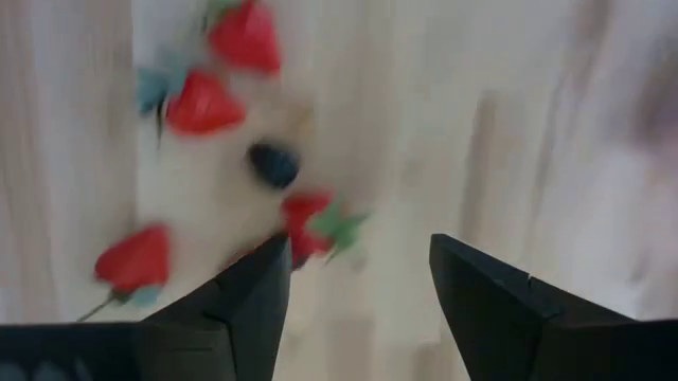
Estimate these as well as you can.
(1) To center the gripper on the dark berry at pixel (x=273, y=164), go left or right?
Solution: Left
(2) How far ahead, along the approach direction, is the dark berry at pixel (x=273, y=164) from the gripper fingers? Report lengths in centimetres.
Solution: 8.1 centimetres
